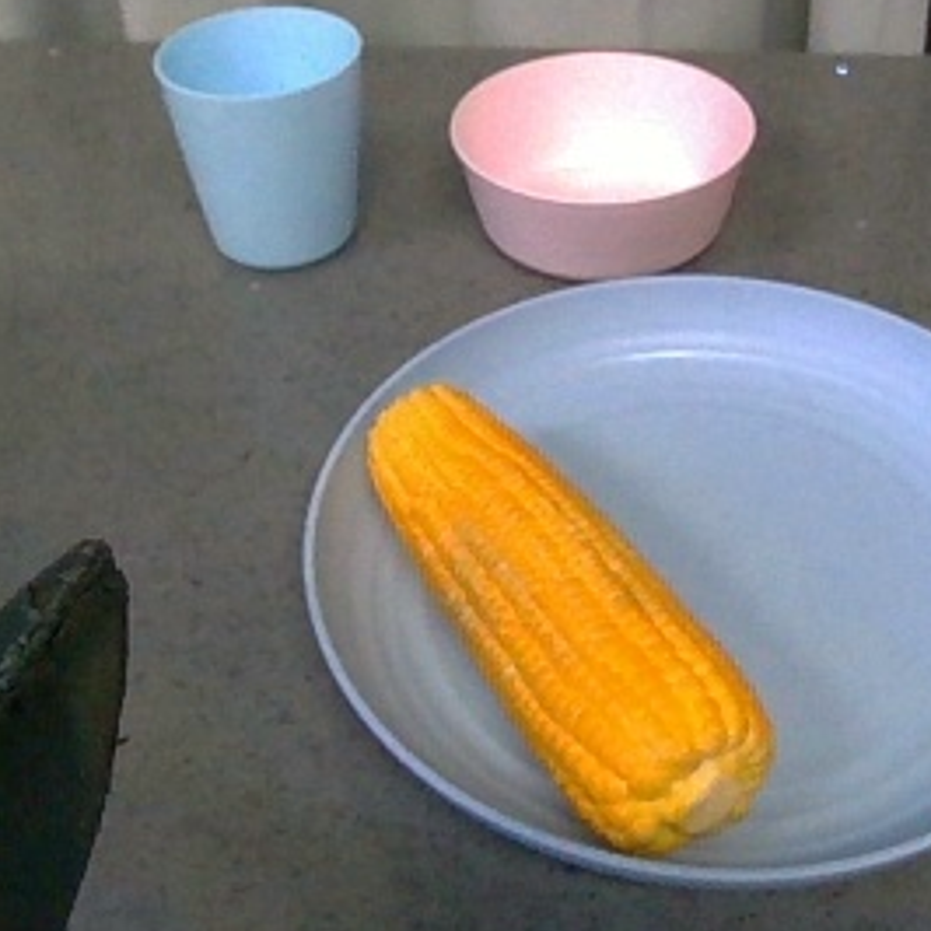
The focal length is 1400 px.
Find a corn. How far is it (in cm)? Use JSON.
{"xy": [617, 684], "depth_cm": 32.2}
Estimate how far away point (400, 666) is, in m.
0.365
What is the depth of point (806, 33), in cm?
72.6
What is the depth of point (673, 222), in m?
0.519
